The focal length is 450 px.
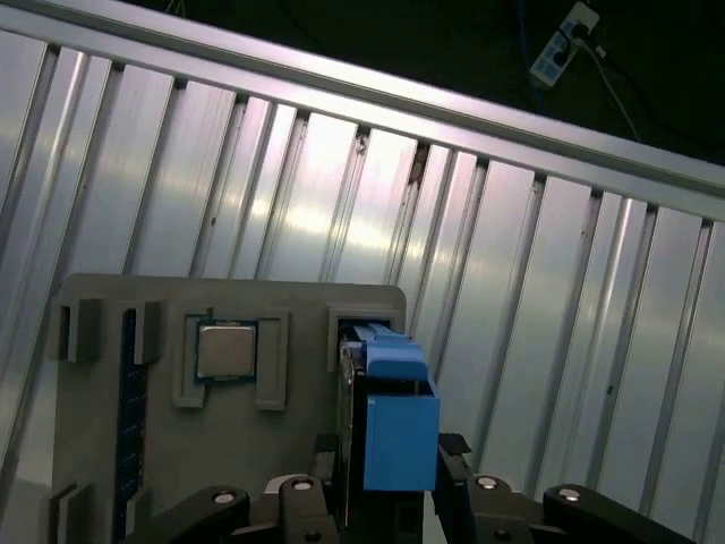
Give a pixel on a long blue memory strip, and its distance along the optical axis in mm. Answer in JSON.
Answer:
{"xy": [130, 421], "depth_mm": 255}

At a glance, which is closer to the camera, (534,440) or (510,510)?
(510,510)

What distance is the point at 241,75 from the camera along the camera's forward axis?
285mm

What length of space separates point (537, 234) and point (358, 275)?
122mm

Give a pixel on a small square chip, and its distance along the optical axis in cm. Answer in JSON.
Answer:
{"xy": [224, 350], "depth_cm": 26.1}

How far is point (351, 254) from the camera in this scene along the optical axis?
0.287 m

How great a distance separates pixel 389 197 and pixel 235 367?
0.464 ft

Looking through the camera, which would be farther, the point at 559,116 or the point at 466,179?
the point at 559,116

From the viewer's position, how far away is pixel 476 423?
289 millimetres

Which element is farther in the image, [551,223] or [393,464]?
[551,223]

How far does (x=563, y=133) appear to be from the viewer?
0.295 meters

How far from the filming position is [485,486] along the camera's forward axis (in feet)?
0.368

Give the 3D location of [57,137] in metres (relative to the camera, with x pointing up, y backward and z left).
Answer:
(0.087, -0.278, 0.190)

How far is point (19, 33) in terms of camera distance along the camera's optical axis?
0.278 m

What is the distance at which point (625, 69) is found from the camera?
3.858 feet

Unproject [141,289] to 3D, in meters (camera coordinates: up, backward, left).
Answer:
(-0.007, -0.267, 0.131)

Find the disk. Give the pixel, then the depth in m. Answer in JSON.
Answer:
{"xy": [399, 425], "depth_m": 0.127}

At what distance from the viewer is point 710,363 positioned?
300mm

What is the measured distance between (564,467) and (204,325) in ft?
0.809

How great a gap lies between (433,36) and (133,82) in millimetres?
1031
